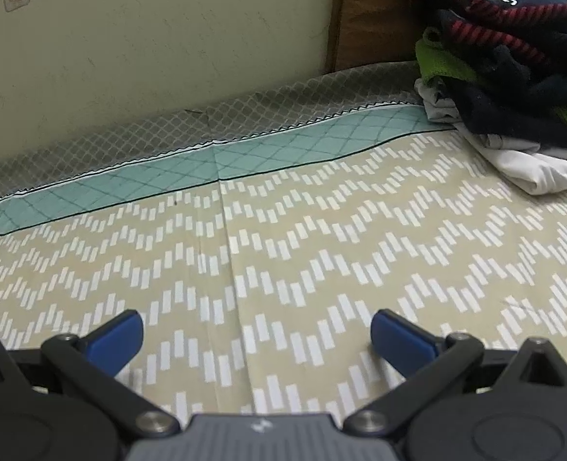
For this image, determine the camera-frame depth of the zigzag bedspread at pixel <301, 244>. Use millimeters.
226 mm.
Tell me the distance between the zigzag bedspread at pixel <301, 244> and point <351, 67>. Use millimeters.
270 mm.
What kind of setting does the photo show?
It shows the top of a bed indoors, next to a plain wall.
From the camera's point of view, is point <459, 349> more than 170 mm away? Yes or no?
No.
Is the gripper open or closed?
The gripper is open, with its two fingers apart.
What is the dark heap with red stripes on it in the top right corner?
It is a pile of clothes or other fabric.
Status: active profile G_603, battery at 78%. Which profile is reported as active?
The active profile is G_603.
